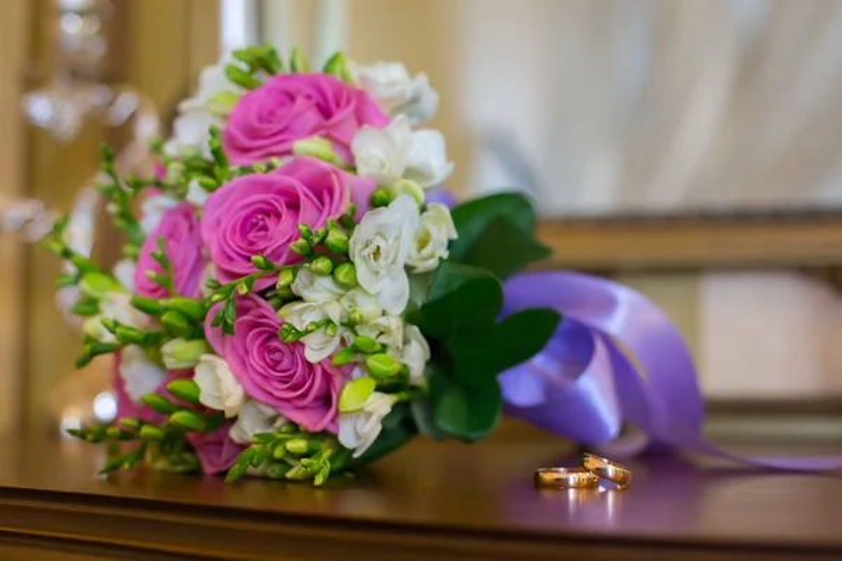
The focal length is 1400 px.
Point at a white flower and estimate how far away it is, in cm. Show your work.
Position in the image: (386, 251)
Endpoints: (383, 309), (395, 199)
Size in pixels = sqrt((395 - 383)^2 + (309 - 199)^2) = 111 px
Physical size: about 3.9 cm
Distance from the camera = focal length * physical size / size in pixels = 1400 * 3.9 / 111 = 49.2 cm
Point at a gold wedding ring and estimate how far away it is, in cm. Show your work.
Position in the image: (564, 478)
Endpoints: (535, 477), (598, 480)
Size in pixels = sqrt((598 - 535)^2 + (480 - 477)^2) = 63 px
Physical size: about 2.2 cm
Distance from the camera = focal length * physical size / size in pixels = 1400 * 2.2 / 63 = 48.9 cm
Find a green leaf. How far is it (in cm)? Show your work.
Position in the image: (504, 345)
Endpoints: (453, 375), (560, 314)
Size in pixels = sqrt((560 - 453)^2 + (375 - 314)^2) = 123 px
Physical size: about 4.8 cm
Distance from the camera = focal length * physical size / size in pixels = 1400 * 4.8 / 123 = 54.6 cm
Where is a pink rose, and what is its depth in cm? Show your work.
Position in the image: (272, 213)
Endpoints: (208, 250), (355, 176)
Size in pixels = sqrt((355 - 208)^2 + (250 - 176)^2) = 165 px
Physical size: about 6.1 cm
Distance from the camera = focal length * physical size / size in pixels = 1400 * 6.1 / 165 = 51.8 cm
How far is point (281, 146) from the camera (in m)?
0.540
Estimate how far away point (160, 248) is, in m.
0.545
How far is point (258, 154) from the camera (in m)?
0.545
